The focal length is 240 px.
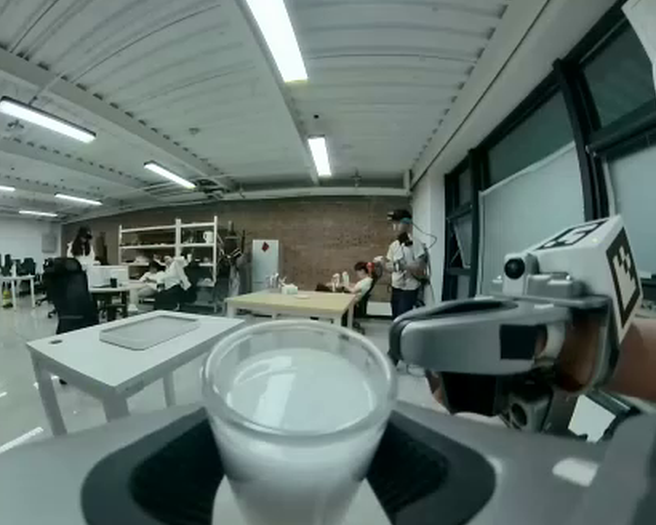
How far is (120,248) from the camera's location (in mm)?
4419

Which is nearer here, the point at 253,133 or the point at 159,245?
the point at 253,133

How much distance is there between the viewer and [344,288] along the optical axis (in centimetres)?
374.2

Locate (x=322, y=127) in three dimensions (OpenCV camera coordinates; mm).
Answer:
(-39, -1641, 2762)

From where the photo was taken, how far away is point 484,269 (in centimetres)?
244.7

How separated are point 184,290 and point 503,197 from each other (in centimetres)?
438.5

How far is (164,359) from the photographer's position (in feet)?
1.802

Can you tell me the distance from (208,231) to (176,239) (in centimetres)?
64.9

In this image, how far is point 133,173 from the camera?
11.707 ft

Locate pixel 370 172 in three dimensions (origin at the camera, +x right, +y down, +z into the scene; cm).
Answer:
(76.0, -159.5, 418.3)

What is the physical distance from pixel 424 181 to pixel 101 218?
311.31 inches

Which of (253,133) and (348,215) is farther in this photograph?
(348,215)

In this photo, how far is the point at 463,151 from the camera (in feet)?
8.731

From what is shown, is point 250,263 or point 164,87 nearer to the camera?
point 164,87

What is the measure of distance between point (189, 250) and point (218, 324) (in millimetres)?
4205

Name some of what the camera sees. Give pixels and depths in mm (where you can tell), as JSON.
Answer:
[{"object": "cup", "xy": [300, 420]}, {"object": "dish", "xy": [152, 330], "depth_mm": 741}]

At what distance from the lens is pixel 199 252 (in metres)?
4.440

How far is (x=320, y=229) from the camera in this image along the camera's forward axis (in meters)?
4.537
